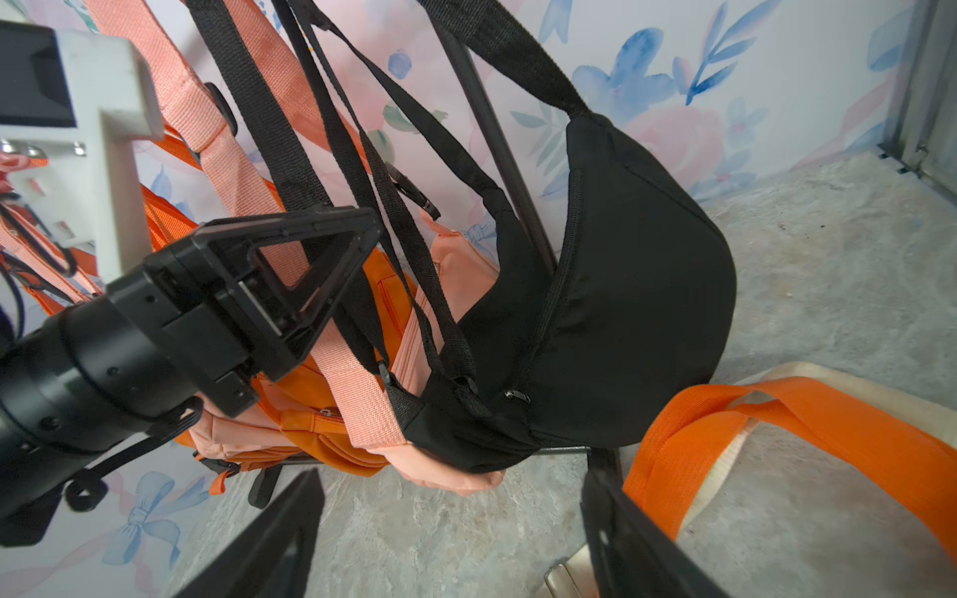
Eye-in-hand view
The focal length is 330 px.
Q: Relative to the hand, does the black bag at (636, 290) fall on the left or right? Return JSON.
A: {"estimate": "right"}
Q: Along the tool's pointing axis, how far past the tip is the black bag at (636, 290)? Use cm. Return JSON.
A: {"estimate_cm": 20.4}
